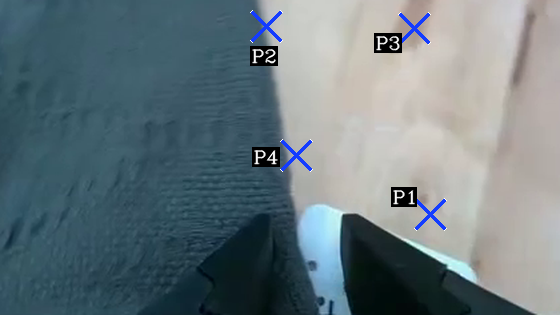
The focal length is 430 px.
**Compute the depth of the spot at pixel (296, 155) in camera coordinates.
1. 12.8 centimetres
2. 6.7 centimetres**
1

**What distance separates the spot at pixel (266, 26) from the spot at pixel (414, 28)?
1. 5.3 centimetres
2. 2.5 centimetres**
1

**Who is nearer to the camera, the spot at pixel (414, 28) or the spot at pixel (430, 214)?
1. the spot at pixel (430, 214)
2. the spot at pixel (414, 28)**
1

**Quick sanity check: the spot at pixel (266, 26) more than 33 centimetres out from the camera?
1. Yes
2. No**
2

